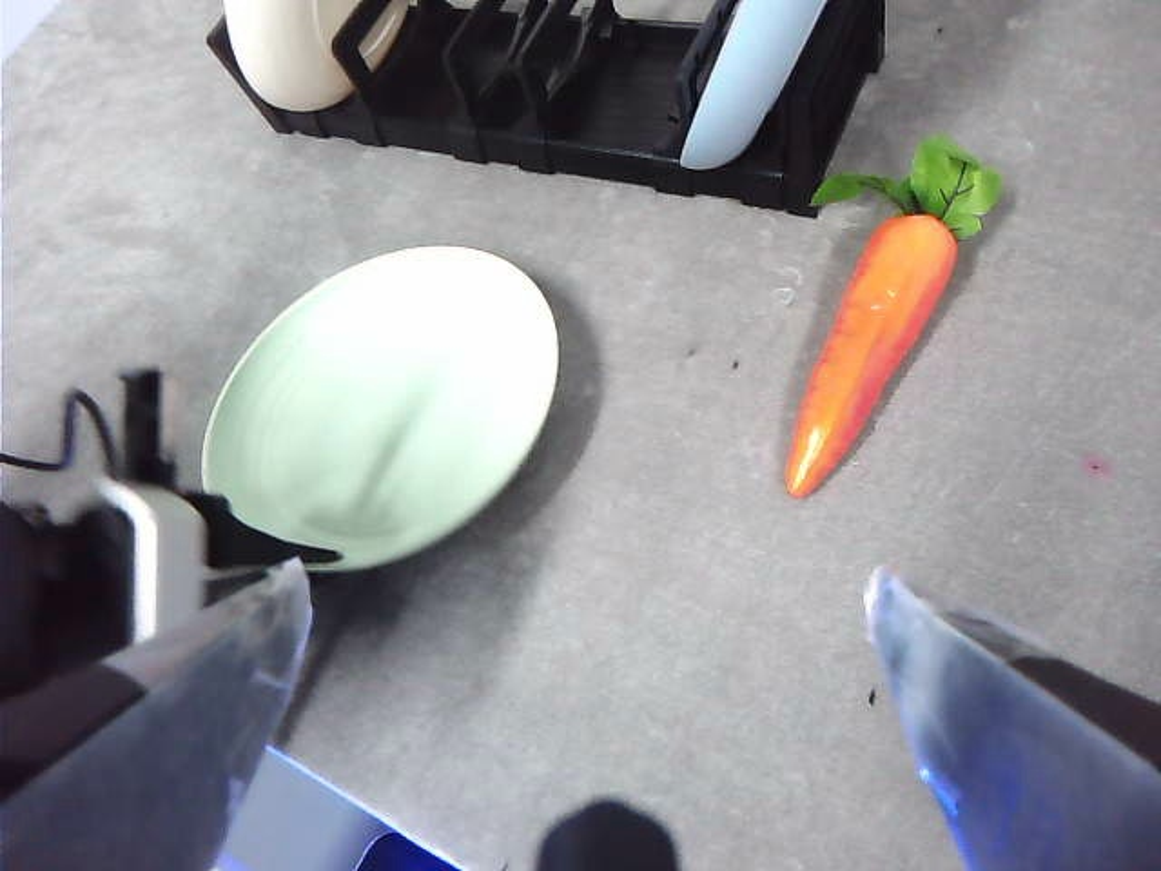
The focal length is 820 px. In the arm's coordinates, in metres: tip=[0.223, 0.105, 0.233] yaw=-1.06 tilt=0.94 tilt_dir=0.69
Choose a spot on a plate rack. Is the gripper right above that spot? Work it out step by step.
Plate rack: at (599, 109)
Going straight down, the gripper lands at: (721, 789)
Offset right in the picture ≈ -0.043 m
Offset up in the picture ≈ 0.377 m
Picture right, in the arm's axes = (cos(yaw), sin(yaw)) = (cos(-1.06), sin(-1.06)) = (0.489, -0.872)
Picture up, in the arm's axes = (-sin(yaw), cos(yaw)) = (0.872, 0.489)
Move = offset right · picture right + offset up · picture up = -0.043 · (0.489, -0.872) + 0.377 · (0.872, 0.489) = (0.308, 0.222) m
New position = tip + move = (0.223, 0.105) + (0.308, 0.222) = (0.531, 0.327) m
Length of the move = √(0.308² + 0.222²) = 0.380 m
Lined up (within 0.02 m)? 0.380 ≥ 0.02, so no
